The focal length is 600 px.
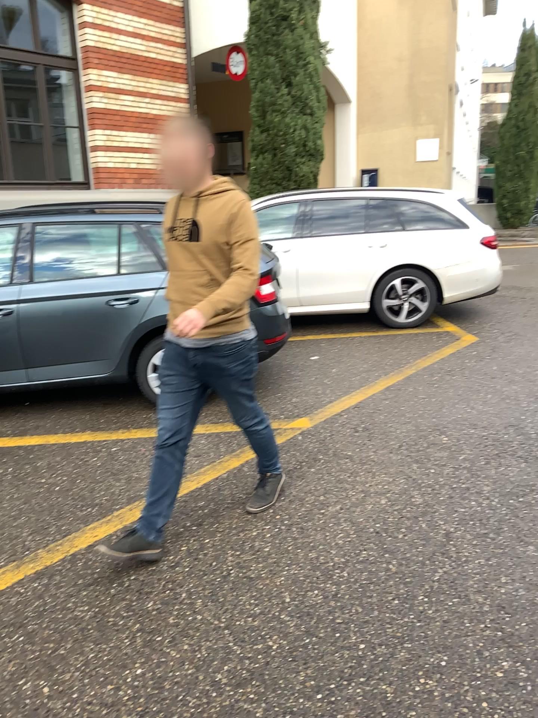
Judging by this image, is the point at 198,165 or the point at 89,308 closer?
the point at 198,165

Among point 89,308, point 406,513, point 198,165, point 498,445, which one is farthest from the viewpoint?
point 89,308

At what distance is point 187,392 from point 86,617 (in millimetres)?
975

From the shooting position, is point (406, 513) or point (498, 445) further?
point (498, 445)

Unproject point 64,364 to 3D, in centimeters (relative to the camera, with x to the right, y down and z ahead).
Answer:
(-144, 10, 423)

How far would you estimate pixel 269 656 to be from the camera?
2094 millimetres

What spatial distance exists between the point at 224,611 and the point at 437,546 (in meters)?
1.00

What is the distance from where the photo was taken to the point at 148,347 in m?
4.28

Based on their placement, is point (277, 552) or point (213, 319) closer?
point (213, 319)

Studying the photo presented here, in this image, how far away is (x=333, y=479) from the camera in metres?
3.31

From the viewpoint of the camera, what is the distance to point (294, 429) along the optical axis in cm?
399

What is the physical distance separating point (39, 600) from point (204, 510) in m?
0.89

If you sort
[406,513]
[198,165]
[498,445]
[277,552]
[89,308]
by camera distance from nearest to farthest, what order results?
[198,165] → [277,552] → [406,513] → [498,445] → [89,308]

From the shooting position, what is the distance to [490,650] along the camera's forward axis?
207 centimetres

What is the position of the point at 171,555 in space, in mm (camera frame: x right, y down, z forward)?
(-433, 912, 2664)

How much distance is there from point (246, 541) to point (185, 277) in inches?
48.9

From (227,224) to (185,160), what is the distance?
0.32 metres

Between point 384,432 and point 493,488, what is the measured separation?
35.0 inches

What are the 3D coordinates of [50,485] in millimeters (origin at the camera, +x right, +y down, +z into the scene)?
(-1212, 747, 3322)

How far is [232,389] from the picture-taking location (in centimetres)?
269

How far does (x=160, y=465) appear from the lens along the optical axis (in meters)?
2.63

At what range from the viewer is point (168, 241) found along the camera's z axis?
2.55 m

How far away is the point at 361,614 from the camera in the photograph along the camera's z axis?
2277 millimetres
